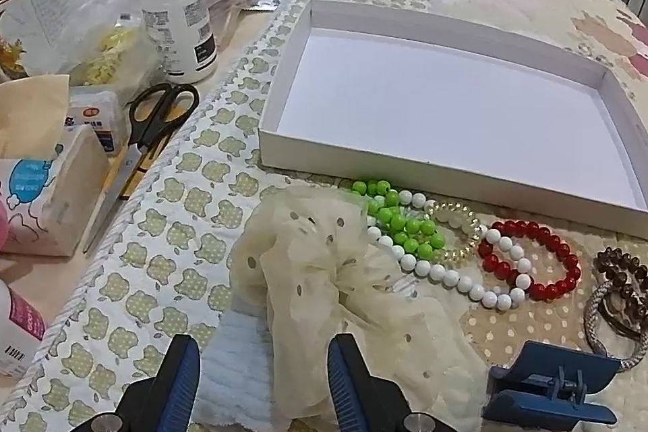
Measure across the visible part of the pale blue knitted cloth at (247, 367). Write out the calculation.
Real size ≈ 5.5 cm
Edge pixels: (240, 430), (255, 312)
Size in the image = √((255 − 240)² + (430 − 312)²) = 119 px
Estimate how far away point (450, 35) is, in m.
0.350
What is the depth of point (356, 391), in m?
0.092
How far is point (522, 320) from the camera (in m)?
0.211
